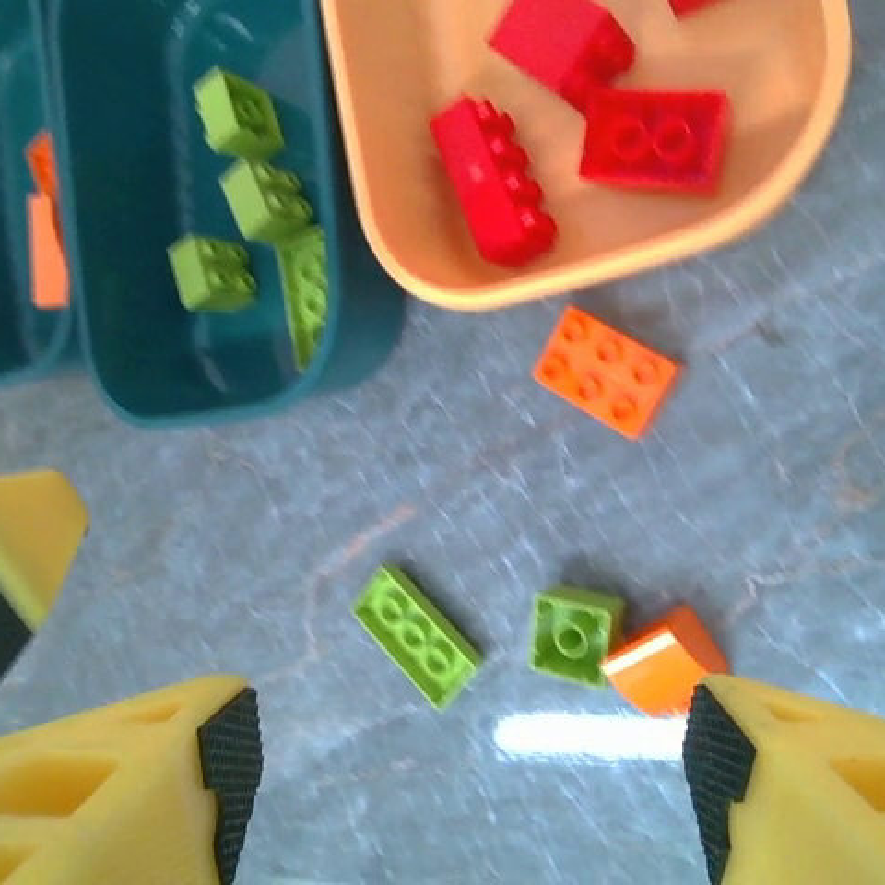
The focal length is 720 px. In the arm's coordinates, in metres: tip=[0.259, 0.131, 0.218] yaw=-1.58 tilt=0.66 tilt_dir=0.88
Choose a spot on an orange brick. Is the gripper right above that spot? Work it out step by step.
Orange brick: pixel (611, 377)
Spot straight below the gripper: (755, 503)
Error right in the picture: about -0.048 m
Error up in the picture: about 0.048 m
Picture right, in the arm's axes = (cos(yaw), sin(yaw)) = (cos(-1.58), sin(-1.58)) = (-0.009, -1.000)
Picture up, in the arm's axes = (-sin(yaw), cos(yaw)) = (1.000, -0.009)
Move = error right * picture right + error up * picture up = -0.048 * (-0.009, -1.000) + 0.048 * (1.000, -0.009) = (0.048, 0.048) m
New position = tip + move = (0.259, 0.131) + (0.048, 0.048) = (0.307, 0.179) m
Distance to move = sqrt(0.048^2 + 0.048^2) = 0.068 m
Lined up (within 0.02 m)? 0.068 >= 0.02, so no
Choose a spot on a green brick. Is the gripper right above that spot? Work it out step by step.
Green brick: pixel (426, 646)
Spot straight below the gripper: (755, 503)
Error right in the picture: about -0.140 m
Error up in the picture: about -0.075 m
Picture right, in the arm's axes = (cos(yaw), sin(yaw)) = (cos(-1.58), sin(-1.58)) = (-0.009, -1.000)
Picture up, in the arm's axes = (-sin(yaw), cos(yaw)) = (1.000, -0.009)
Move = error right * picture right + error up * picture up = -0.140 * (-0.009, -1.000) + (-0.075) * (1.000, -0.009) = (-0.074, 0.141) m
New position = tip + move = (0.259, 0.131) + (-0.074, 0.141) = (0.185, 0.272) m
Distance to move = sqrt((-0.074)^2 + 0.141^2) = 0.159 m
Lined up (within 0.02 m)? 0.159 >= 0.02, so no
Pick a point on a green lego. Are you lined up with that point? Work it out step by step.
Green lego: pixel (236, 111)
Spot straight below the gripper: (755, 503)
Error right in the picture: about -0.230 m
Error up in the picture: about 0.177 m
Picture right, in the arm's axes = (cos(yaw), sin(yaw)) = (cos(-1.58), sin(-1.58)) = (-0.009, -1.000)
Picture up, in the arm's axes = (-sin(yaw), cos(yaw)) = (1.000, -0.009)
Move = error right * picture right + error up * picture up = -0.230 * (-0.009, -1.000) + 0.177 * (1.000, -0.009) = (0.179, 0.228) m
New position = tip + move = (0.259, 0.131) + (0.179, 0.228) = (0.438, 0.359) m
Distance to move = sqrt(0.179^2 + 0.228^2) = 0.290 m
Lined up (within 0.02 m)? 0.290 >= 0.02, so no
